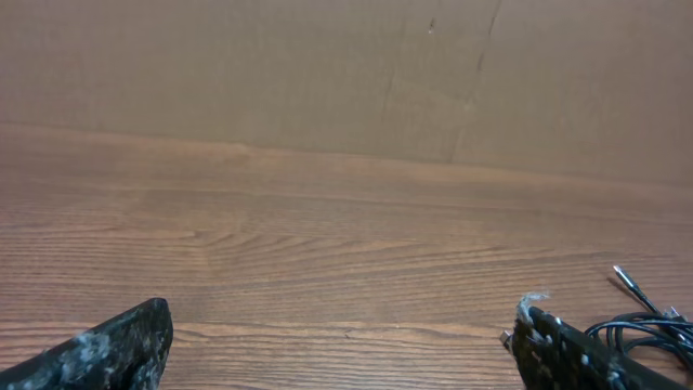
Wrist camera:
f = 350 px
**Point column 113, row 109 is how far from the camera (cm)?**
55.1

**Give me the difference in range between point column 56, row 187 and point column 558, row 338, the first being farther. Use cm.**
33.9

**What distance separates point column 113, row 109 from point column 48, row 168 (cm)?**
14.3

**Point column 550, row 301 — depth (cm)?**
37.0

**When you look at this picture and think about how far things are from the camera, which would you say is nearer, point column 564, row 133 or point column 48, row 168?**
point column 48, row 168

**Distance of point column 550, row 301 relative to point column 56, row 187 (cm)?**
57.7

